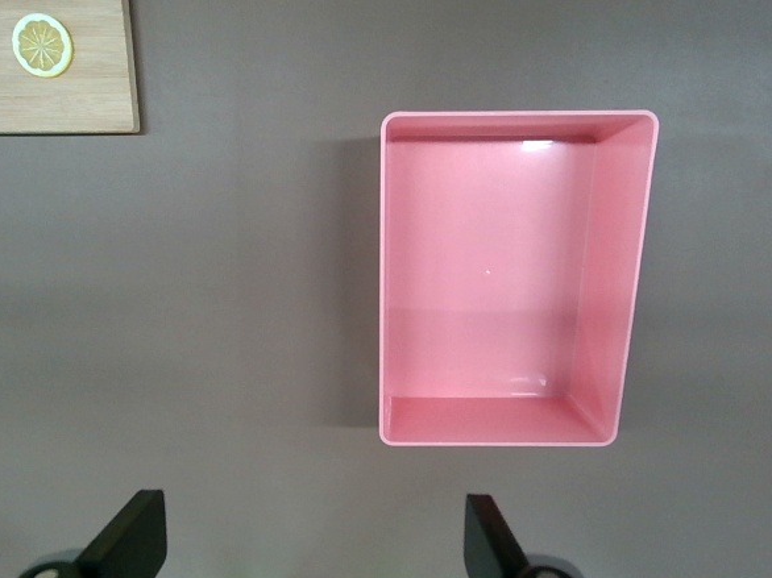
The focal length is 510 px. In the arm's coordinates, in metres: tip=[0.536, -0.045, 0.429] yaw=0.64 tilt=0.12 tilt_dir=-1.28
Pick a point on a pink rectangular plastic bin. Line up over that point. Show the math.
Pink rectangular plastic bin: pixel (629, 277)
Where the gripper would land: (355, 284)
Error right in the image ≈ 0.262 m
Error up in the image ≈ 0.019 m
Image right, in the arm's axes = (cos(yaw), sin(yaw)) = (cos(0.64), sin(0.64)) = (0.802, 0.597)
Image up, in the arm's axes = (-sin(yaw), cos(yaw)) = (-0.597, 0.802)
Move = error right * image right + error up * image up = 0.262 * (0.802, 0.597) + 0.019 * (-0.597, 0.802) = (0.199, 0.172) m
Goal = tip + move = (0.536, -0.045) + (0.199, 0.172) = (0.735, 0.127) m
Length of the move = sqrt(0.199^2 + 0.172^2) = 0.263 m
Already lined up (within 0.02 m)? 0.263 >= 0.02, so no
